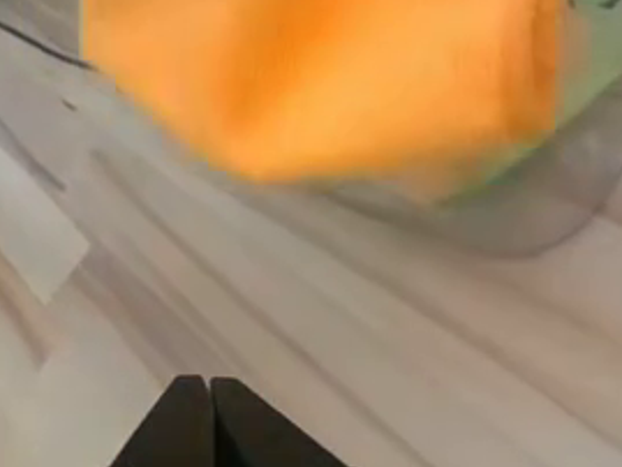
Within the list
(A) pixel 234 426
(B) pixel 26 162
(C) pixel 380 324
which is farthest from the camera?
(B) pixel 26 162

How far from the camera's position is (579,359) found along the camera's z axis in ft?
0.809

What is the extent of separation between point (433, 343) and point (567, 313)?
42mm

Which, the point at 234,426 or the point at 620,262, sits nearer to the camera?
the point at 234,426

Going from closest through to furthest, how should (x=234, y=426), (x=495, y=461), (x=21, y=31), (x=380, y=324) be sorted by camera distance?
(x=234, y=426) → (x=495, y=461) → (x=380, y=324) → (x=21, y=31)

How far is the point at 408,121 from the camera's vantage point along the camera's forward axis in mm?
193

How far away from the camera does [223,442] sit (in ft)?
0.275

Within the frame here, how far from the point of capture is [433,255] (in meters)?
0.285

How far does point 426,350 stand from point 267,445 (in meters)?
0.192

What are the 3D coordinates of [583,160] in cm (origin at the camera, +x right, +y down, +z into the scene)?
(8.8, -2.3, 27.5)

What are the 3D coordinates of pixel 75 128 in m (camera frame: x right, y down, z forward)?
(-0.139, -0.063, 0.433)

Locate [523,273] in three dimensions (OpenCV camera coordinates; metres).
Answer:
(0.068, 0.014, 0.267)

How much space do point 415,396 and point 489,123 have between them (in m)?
0.114

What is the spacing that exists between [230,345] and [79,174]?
0.162m

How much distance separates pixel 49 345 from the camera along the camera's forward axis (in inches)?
14.19

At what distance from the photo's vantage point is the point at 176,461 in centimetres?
7.6

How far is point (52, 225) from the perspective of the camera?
15.88 inches

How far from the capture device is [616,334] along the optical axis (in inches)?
9.66

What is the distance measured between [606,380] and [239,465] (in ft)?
0.608

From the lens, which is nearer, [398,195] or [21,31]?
[398,195]

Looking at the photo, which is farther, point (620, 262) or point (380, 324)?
point (380, 324)

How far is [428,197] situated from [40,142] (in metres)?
0.260

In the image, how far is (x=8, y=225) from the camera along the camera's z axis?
0.424 meters
